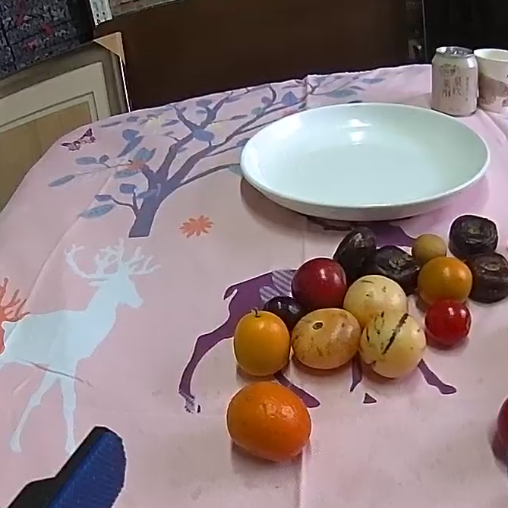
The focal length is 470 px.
The paper cup is not as close as the big orange @ column 269, row 424 to which side edge of the photo, left or right? Format: JSON
Answer: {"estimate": "left"}
If this image were rotated a full 360 degrees, on which side of the paper cup would the big orange @ column 269, row 424 be, left or right? Format: JSON
Answer: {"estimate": "left"}
If pixel rows were numbered from the bottom of the photo upward, which of the big orange @ column 269, row 424 or the paper cup would sit on a higher-numbered row? Format: JSON
Answer: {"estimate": "the paper cup"}
If one arm comes in from the left edge of the photo and another from the right, which arm is nearer to the white plate @ column 358, row 163, left or right? Format: JSON
Answer: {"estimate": "right"}
Suppose the white plate @ column 358, row 163 gets flicked horizontally so it leaves the picture as soon as possible. Does it go right or left? Format: JSON
Answer: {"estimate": "right"}
Would a student be correct in claiming the camera is closer to the paper cup than to the big orange @ column 269, row 424? Format: JSON
Answer: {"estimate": "no"}
